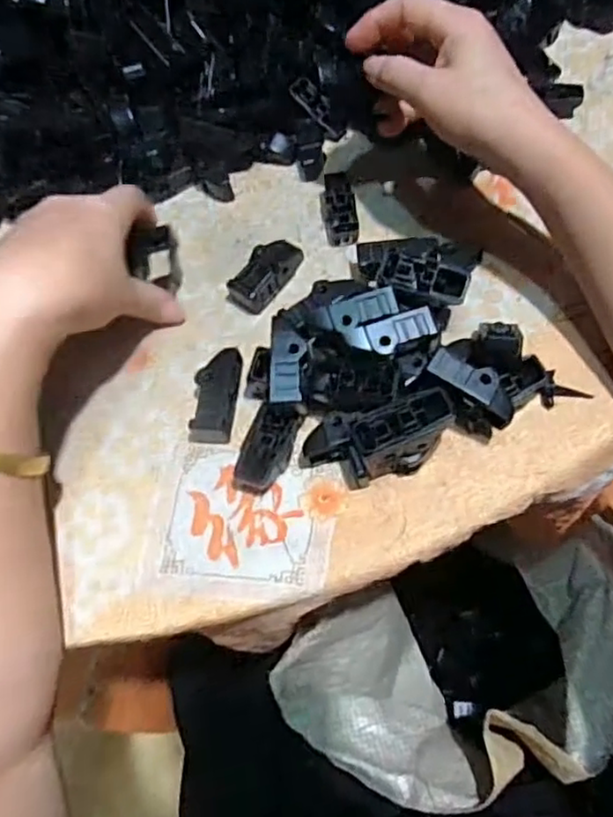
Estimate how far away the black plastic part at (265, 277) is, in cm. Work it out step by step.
Endpoints: (290, 242), (239, 308)
Real span: about 5.0 cm
Apparent span = sqrt((290 - 239)^2 + (308 - 242)^2) = 83 px
Focal length: about 630 px
Depth = focal length * real span / apparent span = 630 * 5.0 / 83 = 38.0 cm
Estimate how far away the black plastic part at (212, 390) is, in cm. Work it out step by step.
Endpoints: (225, 348), (213, 444)
Real span: about 5.3 cm
Apparent span = sqrt((225 - 213)^2 + (444 - 348)^2) = 97 px
Depth = focal length * real span / apparent span = 630 * 5.3 / 97 = 34.4 cm
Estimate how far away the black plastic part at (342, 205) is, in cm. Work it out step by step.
Endpoints: (333, 173), (344, 246)
Real span: about 4.8 cm
Apparent span = sqrt((344 - 333)^2 + (246 - 173)^2) = 74 px
Depth = focal length * real span / apparent span = 630 * 4.8 / 74 = 40.9 cm
